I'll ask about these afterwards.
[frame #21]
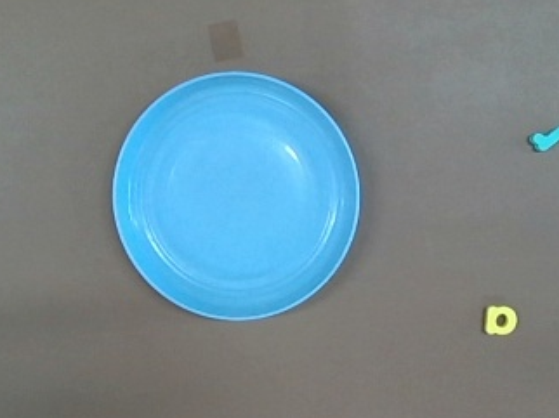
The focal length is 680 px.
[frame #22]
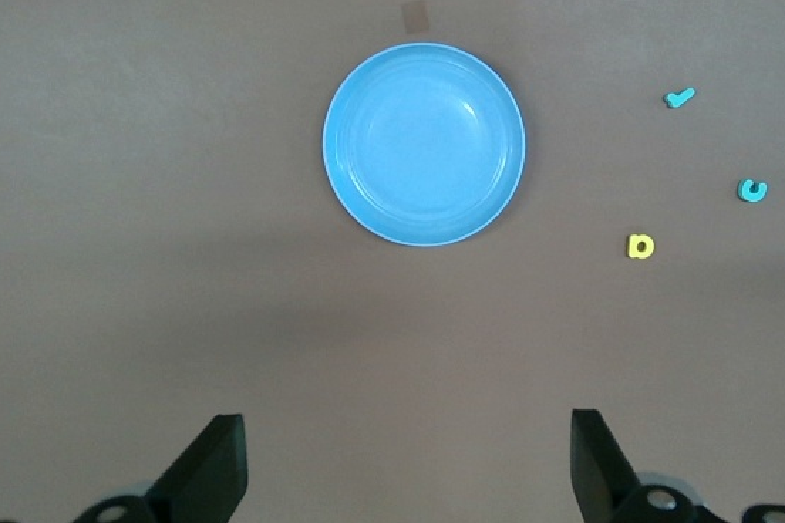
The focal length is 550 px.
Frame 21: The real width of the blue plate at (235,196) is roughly 0.199 metres.
